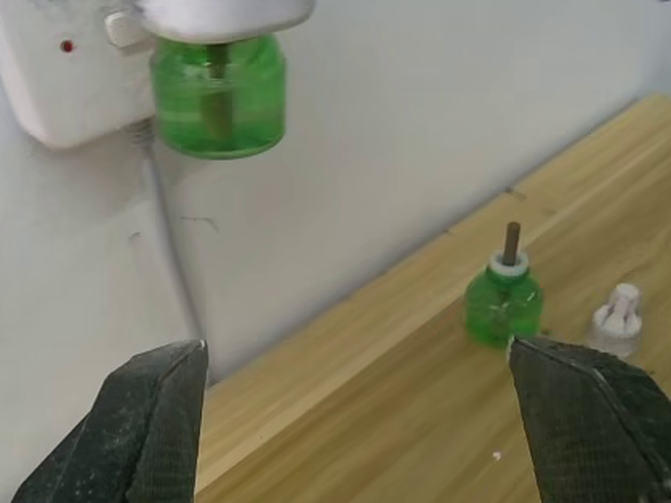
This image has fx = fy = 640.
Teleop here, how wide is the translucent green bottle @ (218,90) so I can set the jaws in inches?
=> 1.6
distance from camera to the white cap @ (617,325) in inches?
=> 14.1
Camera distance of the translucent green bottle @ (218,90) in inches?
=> 7.7
